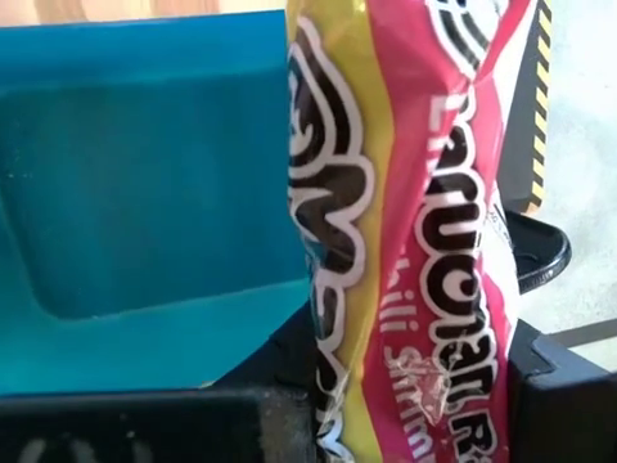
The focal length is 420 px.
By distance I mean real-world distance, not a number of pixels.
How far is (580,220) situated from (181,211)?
133.4cm

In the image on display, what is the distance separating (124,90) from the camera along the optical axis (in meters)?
0.195

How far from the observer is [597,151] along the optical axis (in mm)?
1153

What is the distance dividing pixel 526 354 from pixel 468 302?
2.3 centimetres

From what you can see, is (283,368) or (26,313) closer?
(283,368)

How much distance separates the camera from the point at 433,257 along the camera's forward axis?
0.050 m

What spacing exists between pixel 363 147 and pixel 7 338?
0.755 ft

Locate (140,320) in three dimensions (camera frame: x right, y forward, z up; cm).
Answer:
(-8.2, 21.4, -4.4)

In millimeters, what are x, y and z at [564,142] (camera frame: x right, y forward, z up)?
(744, 1134, 260)

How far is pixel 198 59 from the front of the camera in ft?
0.625

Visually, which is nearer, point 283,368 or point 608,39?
point 283,368

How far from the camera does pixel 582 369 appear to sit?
0.195 ft

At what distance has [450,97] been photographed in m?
0.045

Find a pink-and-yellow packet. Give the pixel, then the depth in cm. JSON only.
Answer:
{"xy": [410, 219], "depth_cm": 4.9}

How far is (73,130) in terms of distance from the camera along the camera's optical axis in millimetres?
196

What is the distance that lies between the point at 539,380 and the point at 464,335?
16 millimetres

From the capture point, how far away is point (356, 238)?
5.1 centimetres

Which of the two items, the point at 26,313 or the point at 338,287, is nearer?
the point at 338,287
